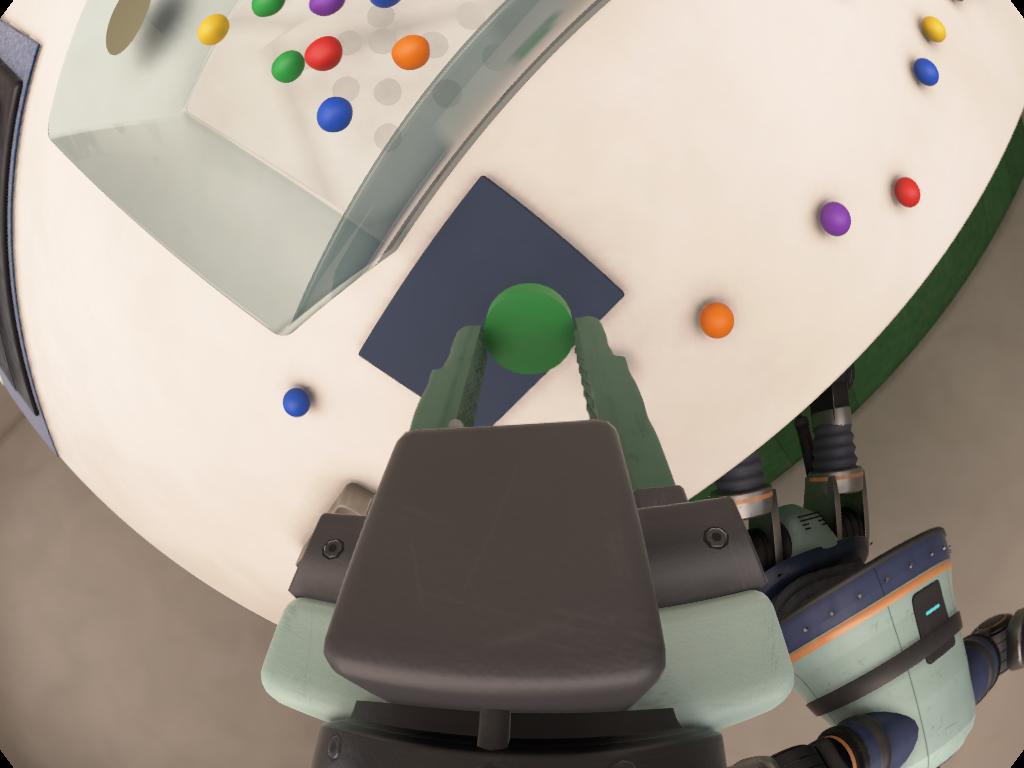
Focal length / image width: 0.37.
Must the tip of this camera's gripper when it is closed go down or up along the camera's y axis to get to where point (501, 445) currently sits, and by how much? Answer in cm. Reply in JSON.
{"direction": "down", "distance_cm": 2.8}

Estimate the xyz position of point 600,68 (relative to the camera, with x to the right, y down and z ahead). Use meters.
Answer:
(0.052, -0.187, 0.166)

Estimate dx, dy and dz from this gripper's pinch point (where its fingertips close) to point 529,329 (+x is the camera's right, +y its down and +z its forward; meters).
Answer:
(0.000, -0.003, -0.004)

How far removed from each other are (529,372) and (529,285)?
0.040 meters

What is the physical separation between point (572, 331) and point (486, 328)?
0.123 feet

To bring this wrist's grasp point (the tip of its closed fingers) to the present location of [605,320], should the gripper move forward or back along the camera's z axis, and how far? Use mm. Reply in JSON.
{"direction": "forward", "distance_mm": 90}

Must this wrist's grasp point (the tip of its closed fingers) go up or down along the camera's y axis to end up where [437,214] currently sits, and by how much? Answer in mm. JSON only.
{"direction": "up", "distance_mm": 88}

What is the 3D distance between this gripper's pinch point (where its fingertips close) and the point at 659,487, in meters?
0.104

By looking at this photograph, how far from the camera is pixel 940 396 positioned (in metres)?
0.794

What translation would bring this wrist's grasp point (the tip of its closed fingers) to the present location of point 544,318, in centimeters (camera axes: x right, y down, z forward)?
(0.6, -0.7, -0.7)

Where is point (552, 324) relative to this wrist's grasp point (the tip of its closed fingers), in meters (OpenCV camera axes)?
(0.010, -0.005, -0.006)

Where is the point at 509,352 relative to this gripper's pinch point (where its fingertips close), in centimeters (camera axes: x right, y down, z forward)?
(-0.9, 0.6, 0.2)

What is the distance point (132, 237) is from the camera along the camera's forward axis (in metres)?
0.217

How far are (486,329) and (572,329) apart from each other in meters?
0.037

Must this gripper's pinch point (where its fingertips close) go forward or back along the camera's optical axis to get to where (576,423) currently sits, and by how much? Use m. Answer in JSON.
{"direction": "back", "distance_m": 0.117}

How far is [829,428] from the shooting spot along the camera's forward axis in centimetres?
59.1

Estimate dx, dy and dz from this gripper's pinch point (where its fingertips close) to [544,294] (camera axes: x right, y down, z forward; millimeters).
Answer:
(6, -17, -13)

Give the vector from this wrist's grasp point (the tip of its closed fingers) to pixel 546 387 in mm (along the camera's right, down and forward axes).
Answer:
(19, 23, 122)

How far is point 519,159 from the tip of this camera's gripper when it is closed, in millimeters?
120

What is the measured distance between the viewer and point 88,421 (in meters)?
0.376
